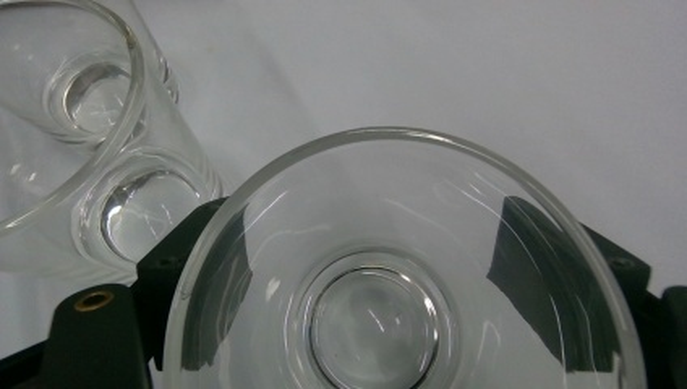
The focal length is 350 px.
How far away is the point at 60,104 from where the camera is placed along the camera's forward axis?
167 millimetres

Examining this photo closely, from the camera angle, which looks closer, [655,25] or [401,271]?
[401,271]

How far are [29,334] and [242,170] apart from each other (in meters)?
0.107

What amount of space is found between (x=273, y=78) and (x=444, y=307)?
0.143m

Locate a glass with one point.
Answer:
(397,268)

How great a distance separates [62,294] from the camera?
14.8 centimetres

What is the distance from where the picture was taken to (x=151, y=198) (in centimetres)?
16.3

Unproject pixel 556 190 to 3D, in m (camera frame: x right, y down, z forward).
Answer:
(0.097, -0.002, 0.159)

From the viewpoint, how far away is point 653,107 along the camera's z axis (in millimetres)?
174

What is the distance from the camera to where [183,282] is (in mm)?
67

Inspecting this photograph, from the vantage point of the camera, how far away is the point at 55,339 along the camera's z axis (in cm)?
5.3

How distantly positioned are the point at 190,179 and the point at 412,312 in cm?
11.6

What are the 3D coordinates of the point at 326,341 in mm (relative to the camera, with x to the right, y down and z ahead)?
(-5, 49, 118)

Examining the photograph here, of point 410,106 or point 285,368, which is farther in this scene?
point 410,106

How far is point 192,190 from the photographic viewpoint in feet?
0.536

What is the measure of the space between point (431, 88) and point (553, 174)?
0.072 meters

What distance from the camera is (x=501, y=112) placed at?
0.177m

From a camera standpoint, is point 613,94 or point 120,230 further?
point 613,94
